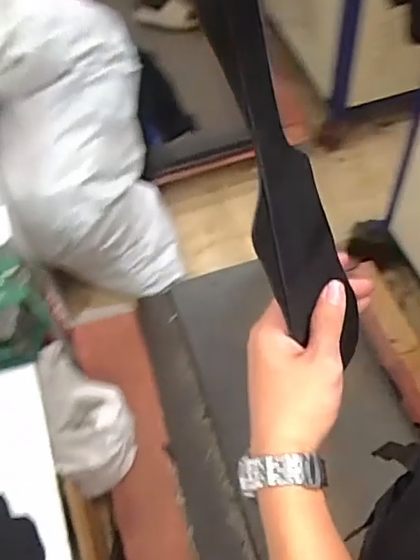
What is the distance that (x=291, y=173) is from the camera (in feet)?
1.113

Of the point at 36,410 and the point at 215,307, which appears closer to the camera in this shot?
the point at 36,410

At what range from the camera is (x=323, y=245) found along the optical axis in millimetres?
387

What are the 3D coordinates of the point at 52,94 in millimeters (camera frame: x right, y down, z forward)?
(-364, -421, 1351)

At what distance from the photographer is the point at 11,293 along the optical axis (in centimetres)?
92.7

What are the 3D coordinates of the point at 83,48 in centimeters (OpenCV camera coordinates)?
(-27.9, -50.2, 130.5)

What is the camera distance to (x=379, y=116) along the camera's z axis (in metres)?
2.304

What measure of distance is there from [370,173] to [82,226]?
138.0 centimetres

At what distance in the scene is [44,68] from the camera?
1.282m

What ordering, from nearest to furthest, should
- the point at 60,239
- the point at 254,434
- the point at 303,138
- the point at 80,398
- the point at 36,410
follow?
the point at 254,434 < the point at 36,410 < the point at 80,398 < the point at 60,239 < the point at 303,138

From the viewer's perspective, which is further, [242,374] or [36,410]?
[242,374]

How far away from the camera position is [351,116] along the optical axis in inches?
89.74

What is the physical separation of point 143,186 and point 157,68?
0.547 meters

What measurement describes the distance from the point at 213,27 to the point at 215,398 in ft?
4.429

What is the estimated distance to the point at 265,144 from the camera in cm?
31.3

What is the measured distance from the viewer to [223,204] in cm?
220.1

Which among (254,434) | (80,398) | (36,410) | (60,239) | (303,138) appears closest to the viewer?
(254,434)

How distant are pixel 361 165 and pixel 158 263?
1.045m

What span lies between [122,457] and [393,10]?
1.133 metres

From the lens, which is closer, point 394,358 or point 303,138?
point 394,358

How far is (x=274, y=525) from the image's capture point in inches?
13.20

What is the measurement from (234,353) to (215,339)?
0.228ft

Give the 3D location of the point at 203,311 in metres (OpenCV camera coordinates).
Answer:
(-0.019, 0.095, 1.614)
